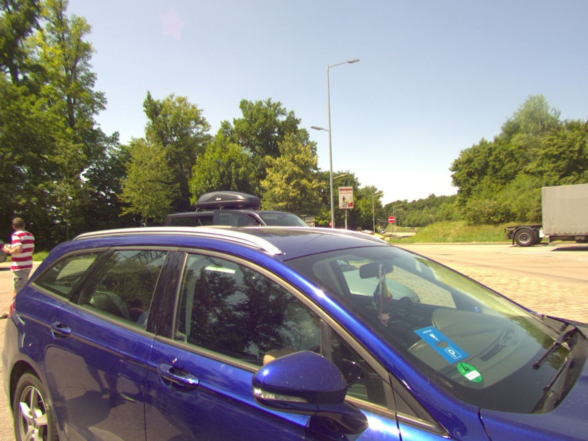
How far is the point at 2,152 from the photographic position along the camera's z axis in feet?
80.7

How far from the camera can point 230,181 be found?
3455cm

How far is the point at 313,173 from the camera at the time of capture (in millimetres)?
24814

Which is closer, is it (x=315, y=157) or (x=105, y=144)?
(x=315, y=157)

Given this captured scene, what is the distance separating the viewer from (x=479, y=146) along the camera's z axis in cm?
4947

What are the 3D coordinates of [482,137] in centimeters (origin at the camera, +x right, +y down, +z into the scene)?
(2222, -949, 4946)

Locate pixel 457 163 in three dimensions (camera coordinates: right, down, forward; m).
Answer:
(19.80, -6.71, 50.63)

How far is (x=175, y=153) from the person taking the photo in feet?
141

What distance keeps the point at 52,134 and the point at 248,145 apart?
45063mm

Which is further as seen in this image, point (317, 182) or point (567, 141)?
point (567, 141)

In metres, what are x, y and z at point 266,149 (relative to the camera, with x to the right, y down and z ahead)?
(-5.15, -12.76, 74.89)

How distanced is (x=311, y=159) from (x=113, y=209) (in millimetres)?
22633

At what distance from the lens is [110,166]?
37984mm

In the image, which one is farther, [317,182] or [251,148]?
[251,148]

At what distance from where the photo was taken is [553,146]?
127 feet

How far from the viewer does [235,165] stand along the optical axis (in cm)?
3544

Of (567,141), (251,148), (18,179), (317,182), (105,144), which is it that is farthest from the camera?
(251,148)

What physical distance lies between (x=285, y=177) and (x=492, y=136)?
37.3m

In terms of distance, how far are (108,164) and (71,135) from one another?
744 centimetres

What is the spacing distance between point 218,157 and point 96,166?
1273 cm

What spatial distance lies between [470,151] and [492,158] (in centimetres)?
542

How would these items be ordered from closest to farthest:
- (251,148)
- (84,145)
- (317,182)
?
(317,182), (84,145), (251,148)

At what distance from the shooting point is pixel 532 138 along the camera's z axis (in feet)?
148
